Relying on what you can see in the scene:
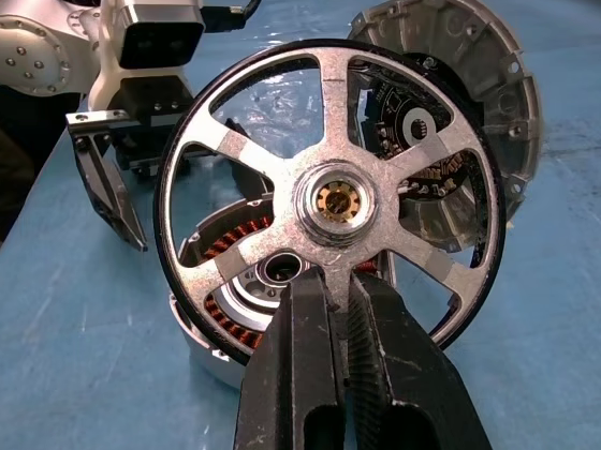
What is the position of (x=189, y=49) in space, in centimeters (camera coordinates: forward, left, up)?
(21.6, 5.7, 8.9)

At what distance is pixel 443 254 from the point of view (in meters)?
0.10

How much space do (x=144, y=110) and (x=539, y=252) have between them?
221 millimetres

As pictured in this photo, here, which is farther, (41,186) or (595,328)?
(41,186)

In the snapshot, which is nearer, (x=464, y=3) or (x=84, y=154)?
(x=464, y=3)

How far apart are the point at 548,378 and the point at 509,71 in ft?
0.41

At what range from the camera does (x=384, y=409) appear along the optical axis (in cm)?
6.1

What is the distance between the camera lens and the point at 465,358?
0.594 feet

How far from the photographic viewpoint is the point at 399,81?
0.338 feet

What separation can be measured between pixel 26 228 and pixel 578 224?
0.33m

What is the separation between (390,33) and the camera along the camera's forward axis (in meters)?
0.13

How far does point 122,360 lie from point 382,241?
14.8 centimetres

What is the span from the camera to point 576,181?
270 millimetres

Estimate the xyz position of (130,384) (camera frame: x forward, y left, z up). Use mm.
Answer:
(180, 74, -70)

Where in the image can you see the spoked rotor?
(331, 203)

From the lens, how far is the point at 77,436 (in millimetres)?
164

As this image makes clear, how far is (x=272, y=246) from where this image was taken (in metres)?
0.10
